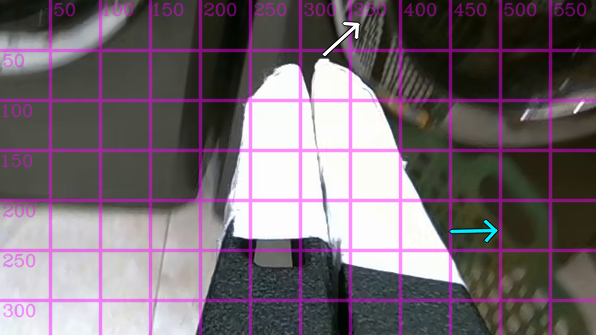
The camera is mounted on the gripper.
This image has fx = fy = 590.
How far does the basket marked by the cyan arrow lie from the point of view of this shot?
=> 30.2 inches
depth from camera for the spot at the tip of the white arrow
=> 27.6 inches
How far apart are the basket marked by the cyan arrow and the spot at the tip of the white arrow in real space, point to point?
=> 12.4 inches
